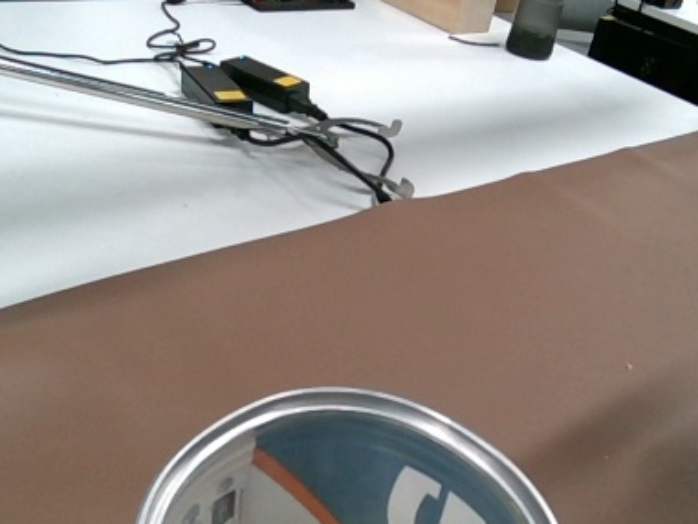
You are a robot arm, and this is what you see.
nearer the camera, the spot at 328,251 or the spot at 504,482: The spot at 504,482.
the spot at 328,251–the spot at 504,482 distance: 0.444m.
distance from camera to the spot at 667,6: 1.716m.
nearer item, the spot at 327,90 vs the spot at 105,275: The spot at 105,275.
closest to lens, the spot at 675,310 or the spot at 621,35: The spot at 675,310.
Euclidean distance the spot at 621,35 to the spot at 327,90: 1.196m.
